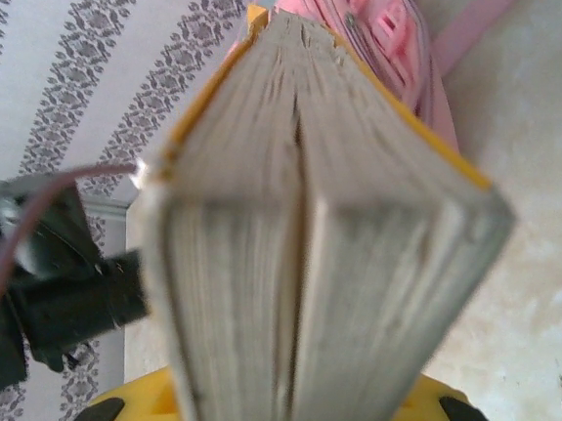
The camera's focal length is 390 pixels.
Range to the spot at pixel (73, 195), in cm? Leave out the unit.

24.9

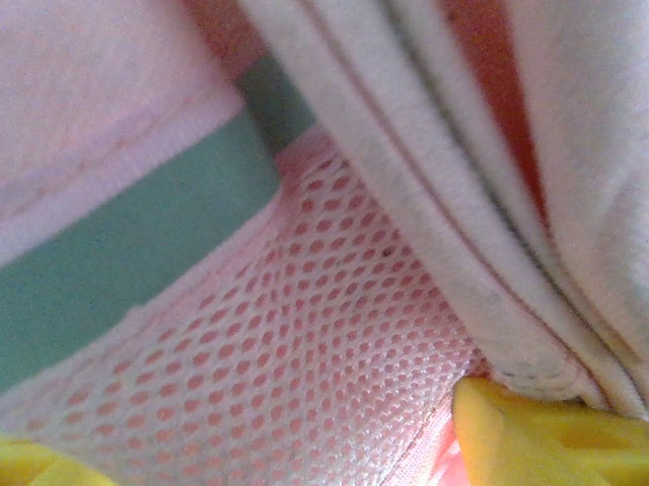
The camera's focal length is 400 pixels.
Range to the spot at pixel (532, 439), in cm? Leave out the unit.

6.3

